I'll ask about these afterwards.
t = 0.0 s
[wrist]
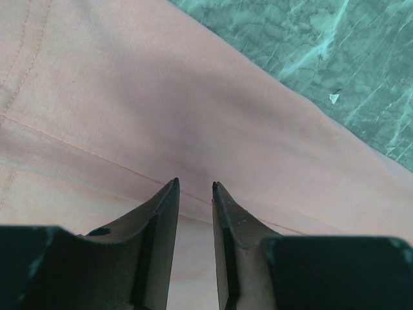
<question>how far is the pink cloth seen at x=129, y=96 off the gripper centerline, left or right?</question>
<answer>Probably 0.040 metres left.</answer>
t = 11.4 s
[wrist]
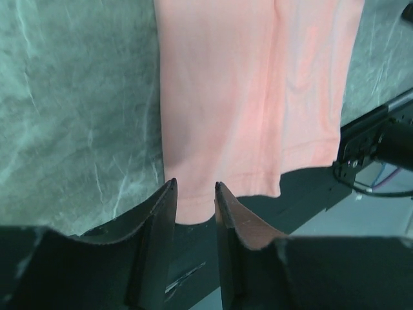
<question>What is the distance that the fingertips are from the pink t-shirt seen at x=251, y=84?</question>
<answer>Something like 0.114 metres.</answer>
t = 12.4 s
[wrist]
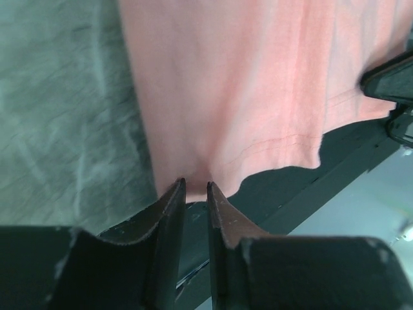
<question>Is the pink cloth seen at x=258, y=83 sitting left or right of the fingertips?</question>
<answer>Confirmed: right.</answer>
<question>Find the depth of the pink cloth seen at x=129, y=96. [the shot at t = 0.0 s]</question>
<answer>Around 0.148 metres.</answer>
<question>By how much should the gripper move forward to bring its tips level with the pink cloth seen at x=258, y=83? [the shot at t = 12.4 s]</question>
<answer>Something like 0.047 metres.</answer>
